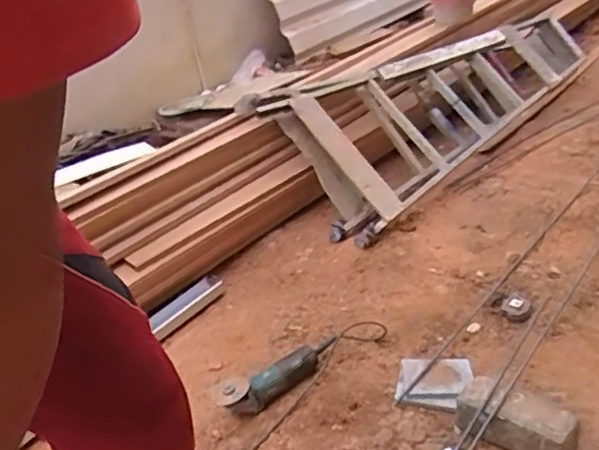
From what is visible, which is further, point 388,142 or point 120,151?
point 120,151

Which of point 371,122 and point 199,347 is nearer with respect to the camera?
point 199,347

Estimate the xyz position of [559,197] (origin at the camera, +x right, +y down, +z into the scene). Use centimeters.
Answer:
(84.6, -8.8, 195.7)

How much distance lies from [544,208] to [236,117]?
1.03 m

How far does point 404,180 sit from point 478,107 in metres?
0.63

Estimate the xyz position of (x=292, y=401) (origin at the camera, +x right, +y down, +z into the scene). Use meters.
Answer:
(-0.016, 0.391, 1.332)

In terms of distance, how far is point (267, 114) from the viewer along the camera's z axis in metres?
1.98

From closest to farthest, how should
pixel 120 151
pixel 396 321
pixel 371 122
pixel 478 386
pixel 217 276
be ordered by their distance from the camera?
pixel 478 386, pixel 396 321, pixel 217 276, pixel 371 122, pixel 120 151

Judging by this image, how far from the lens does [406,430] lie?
1.22 m

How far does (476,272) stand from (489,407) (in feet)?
1.80

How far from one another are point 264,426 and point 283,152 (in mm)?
1007

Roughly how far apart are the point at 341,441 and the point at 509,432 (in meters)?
0.32

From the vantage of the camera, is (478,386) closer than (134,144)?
Yes

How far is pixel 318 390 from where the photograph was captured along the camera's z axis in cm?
134.8

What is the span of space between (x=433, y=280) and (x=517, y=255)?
0.24m

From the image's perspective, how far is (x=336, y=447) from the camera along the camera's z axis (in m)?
1.20

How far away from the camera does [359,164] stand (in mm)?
1959

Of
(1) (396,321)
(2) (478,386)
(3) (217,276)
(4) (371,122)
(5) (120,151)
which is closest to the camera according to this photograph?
(2) (478,386)

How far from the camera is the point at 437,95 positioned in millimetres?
2400

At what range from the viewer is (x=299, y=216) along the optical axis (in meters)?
2.03

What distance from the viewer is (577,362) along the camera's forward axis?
1314 millimetres

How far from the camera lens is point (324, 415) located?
1285 mm

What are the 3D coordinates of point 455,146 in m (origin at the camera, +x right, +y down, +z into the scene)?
(0.629, -0.315, 2.428)
